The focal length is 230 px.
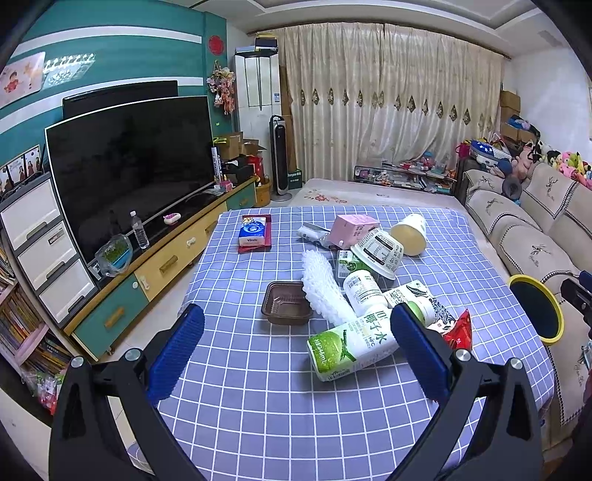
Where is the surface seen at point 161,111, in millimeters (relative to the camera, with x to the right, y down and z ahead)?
(-949, -953, 1220)

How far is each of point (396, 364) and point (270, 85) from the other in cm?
272.4

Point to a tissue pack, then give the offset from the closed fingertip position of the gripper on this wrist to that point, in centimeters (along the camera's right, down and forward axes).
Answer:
[254, 233], offset (-8.1, -5.6, 32.6)

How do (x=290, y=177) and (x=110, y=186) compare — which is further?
(x=290, y=177)

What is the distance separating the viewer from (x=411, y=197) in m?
2.083

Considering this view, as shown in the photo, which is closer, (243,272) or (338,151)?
(243,272)

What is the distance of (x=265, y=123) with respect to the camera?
2289mm

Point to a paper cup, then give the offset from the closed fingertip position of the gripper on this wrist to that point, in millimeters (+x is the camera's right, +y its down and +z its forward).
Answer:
(409, 235), offset (221, -52, 267)

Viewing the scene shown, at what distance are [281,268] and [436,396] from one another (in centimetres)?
36.0

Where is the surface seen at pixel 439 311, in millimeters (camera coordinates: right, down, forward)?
(200, 93, 257)

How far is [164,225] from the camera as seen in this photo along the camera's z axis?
1338 millimetres

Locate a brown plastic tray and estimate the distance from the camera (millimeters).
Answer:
[287, 303], 333 millimeters

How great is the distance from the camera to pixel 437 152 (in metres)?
2.318

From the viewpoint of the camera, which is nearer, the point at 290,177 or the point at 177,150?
the point at 177,150

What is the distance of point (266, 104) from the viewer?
2.206 metres

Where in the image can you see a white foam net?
(322,289)

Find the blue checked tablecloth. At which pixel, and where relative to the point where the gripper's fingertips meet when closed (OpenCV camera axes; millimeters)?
[259,400], offset (-38, 138, 78)

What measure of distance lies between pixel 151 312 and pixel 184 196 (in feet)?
3.109

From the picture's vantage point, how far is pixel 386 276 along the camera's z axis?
32.6 cm

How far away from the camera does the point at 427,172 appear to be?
222.9 cm

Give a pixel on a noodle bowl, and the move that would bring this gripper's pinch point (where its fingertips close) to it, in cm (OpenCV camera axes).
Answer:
(377, 252), offset (12.6, -2.3, 19.6)

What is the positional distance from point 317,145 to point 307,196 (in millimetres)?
1033

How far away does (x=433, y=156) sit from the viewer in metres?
2.349
